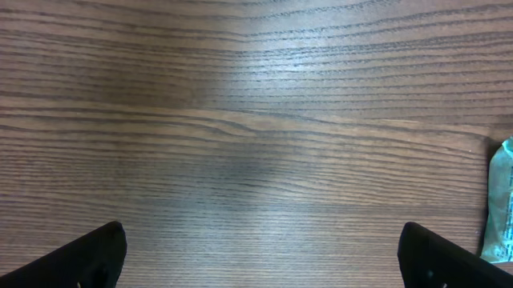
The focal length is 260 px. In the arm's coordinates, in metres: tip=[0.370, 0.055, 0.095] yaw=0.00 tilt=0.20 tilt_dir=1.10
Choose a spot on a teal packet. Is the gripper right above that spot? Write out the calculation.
Teal packet: pixel (498, 246)
Going straight down, the gripper lands at: (243, 151)
Gap right in the picture ~ 0.244 m
Gap up in the picture ~ -0.100 m
Picture right, in the arm's axes = (cos(yaw), sin(yaw)) = (cos(0.00), sin(0.00)) = (1.000, 0.000)
Picture up, in the arm's axes = (-sin(yaw), cos(yaw)) = (0.000, 1.000)
Move = gap right * picture right + gap up * picture up = 0.244 * (1.000, 0.000) + (-0.100) * (0.000, 1.000) = (0.244, -0.100) m
Goal = tip + move = (0.370, 0.055) + (0.244, -0.100) = (0.614, -0.045) m
Length of the move = sqrt(0.244**2 + (-0.100)**2) = 0.264 m
Lined up (within 0.02 m)? 0.264 >= 0.02, so no
